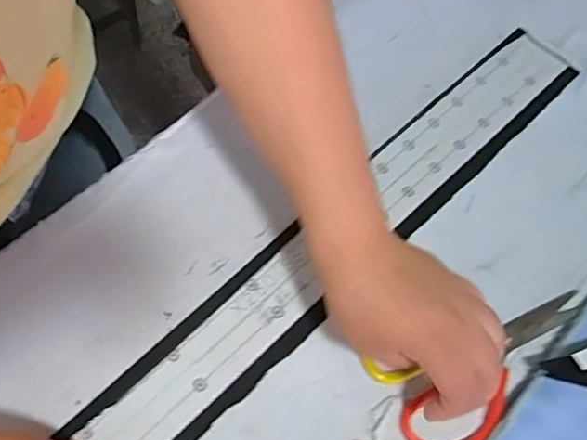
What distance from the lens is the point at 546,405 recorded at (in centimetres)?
40.9

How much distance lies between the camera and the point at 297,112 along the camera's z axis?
315 millimetres

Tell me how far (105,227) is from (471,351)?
0.28 meters

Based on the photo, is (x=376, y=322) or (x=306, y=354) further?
(x=306, y=354)

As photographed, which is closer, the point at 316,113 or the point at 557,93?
the point at 316,113

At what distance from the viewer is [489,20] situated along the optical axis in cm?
57.7

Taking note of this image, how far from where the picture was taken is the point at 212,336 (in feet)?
1.33

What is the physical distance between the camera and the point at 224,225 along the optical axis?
441mm

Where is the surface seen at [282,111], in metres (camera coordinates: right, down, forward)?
(-0.009, -0.059, 0.316)

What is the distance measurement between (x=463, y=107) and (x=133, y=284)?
331 millimetres

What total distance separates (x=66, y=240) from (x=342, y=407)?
245mm

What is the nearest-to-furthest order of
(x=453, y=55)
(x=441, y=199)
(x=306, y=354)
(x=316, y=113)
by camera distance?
(x=316, y=113) → (x=306, y=354) → (x=441, y=199) → (x=453, y=55)

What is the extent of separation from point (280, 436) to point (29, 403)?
0.18 m

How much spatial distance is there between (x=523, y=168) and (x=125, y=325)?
36.6 centimetres

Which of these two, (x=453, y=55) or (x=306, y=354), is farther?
(x=453, y=55)

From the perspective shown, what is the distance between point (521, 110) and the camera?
539mm

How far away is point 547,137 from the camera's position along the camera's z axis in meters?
0.53

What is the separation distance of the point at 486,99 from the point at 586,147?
9.3 centimetres

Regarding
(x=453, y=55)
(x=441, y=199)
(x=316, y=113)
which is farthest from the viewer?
(x=453, y=55)

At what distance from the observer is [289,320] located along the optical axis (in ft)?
1.38

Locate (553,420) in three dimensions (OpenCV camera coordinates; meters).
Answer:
(0.175, 0.141, 0.406)

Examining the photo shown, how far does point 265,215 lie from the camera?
0.45 meters

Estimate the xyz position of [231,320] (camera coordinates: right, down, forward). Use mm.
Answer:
(-50, 78, 414)
